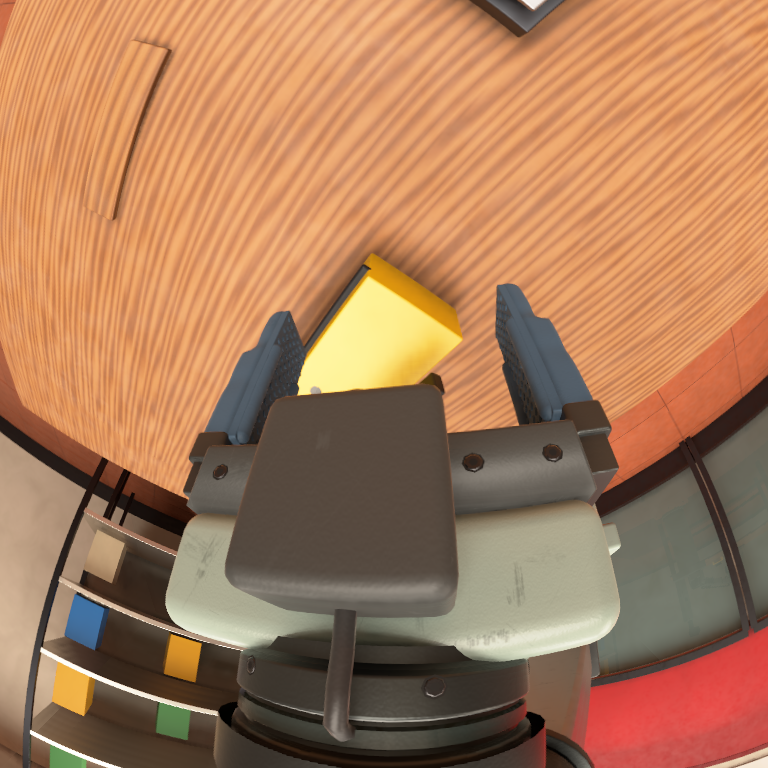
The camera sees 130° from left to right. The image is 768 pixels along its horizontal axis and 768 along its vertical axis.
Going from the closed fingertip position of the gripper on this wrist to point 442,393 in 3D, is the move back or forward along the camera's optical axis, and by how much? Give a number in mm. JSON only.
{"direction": "forward", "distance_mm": 117}

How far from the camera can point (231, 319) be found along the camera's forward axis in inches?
13.15

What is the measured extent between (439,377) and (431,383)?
1.2 centimetres

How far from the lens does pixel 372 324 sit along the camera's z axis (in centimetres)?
27.7

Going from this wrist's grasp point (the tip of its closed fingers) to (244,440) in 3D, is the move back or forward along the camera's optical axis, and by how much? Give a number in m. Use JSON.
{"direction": "back", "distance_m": 0.054}

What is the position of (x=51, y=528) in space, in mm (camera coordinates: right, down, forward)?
(-3443, 1496, 2036)

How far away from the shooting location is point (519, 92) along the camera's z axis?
0.174 meters

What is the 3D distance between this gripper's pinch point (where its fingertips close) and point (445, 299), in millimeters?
174

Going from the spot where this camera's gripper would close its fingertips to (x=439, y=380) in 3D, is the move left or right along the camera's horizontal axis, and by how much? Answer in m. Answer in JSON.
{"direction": "right", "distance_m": 0.041}

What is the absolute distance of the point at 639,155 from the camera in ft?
0.615

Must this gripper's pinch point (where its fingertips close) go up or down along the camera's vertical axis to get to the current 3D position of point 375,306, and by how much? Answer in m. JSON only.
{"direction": "up", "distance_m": 0.032}

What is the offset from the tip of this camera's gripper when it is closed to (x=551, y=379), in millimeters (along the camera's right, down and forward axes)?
(46, 28, -62)

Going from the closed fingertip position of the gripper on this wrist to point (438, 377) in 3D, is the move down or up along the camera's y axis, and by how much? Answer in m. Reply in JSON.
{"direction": "down", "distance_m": 0.024}

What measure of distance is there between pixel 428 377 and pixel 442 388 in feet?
0.051

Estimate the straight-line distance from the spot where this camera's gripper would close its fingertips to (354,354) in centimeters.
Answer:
14.8

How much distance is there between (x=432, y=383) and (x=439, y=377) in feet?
0.039

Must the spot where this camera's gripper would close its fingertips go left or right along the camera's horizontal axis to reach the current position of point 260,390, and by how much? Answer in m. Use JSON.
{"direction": "left", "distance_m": 0.049}

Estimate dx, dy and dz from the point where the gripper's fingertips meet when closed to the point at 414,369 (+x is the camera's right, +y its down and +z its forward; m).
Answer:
(0.023, 0.016, 0.154)

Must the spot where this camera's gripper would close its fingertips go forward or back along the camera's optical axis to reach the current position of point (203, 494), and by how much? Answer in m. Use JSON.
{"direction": "back", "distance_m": 0.083}

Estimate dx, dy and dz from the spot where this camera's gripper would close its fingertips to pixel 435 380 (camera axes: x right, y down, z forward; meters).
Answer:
(0.037, 0.027, 0.119)
